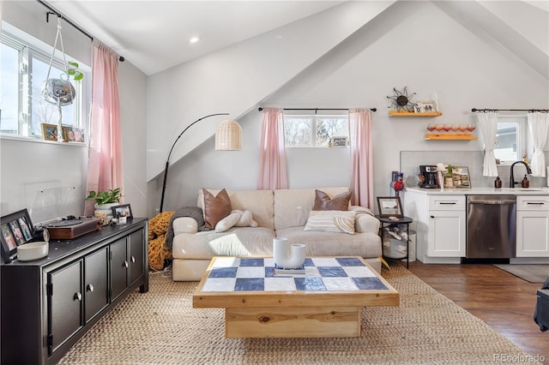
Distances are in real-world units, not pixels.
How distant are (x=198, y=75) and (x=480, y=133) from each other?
3880 millimetres

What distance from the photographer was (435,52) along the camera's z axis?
4.34 meters

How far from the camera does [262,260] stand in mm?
2545

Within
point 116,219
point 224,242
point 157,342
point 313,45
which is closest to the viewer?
point 157,342

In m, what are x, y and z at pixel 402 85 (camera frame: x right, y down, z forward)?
(1.76, -1.33, 4.36)

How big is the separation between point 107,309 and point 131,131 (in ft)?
6.97

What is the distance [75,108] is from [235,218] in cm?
182

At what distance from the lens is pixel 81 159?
277 centimetres

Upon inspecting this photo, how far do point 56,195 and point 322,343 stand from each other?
2241 millimetres

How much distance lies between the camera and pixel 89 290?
204cm

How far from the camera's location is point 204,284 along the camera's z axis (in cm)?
204

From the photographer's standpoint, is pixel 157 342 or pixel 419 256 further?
pixel 419 256

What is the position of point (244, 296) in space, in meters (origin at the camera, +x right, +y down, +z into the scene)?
(-0.17, 0.67, 1.87)

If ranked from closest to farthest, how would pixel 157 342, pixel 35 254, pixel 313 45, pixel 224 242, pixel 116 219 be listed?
pixel 35 254 → pixel 157 342 → pixel 116 219 → pixel 224 242 → pixel 313 45

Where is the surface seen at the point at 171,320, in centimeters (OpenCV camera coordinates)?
(-77, 104, 238)

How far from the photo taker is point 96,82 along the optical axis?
2850 millimetres

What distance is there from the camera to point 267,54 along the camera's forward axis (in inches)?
157

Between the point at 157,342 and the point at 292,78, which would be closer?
the point at 157,342

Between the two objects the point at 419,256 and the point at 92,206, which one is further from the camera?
the point at 419,256

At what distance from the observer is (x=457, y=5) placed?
408 cm

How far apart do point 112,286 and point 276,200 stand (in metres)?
2.09

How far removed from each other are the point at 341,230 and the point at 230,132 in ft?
5.15

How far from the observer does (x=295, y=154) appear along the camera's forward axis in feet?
14.2
